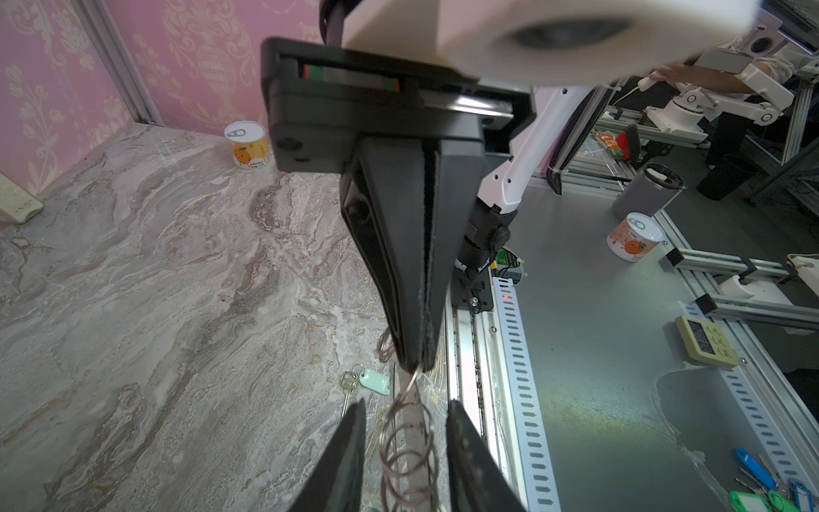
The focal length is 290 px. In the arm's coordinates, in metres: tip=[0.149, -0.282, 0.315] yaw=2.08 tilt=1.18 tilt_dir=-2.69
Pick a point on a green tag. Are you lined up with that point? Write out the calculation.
Green tag: at (373, 381)
Spot straight below the gripper: (366, 486)
Error right in the picture ≈ 0.001 m
Error up in the picture ≈ 0.107 m
Picture right, in the arm's axes = (cos(yaw), sin(yaw)) = (cos(2.08), sin(2.08)) = (-0.487, 0.873)
Picture up, in the arm's axes = (-sin(yaw), cos(yaw)) = (-0.873, -0.487)
Move = error right * picture right + error up * picture up = 0.001 * (-0.487, 0.873) + 0.107 * (-0.873, -0.487) = (-0.094, -0.051) m
Target = tip + move = (0.149, -0.282) + (-0.094, -0.051) = (0.055, -0.333) m
Length of the move = sqrt((-0.094)^2 + (-0.051)^2) = 0.107 m
Lined up (within 0.02 m)? 0.107 >= 0.02, so no
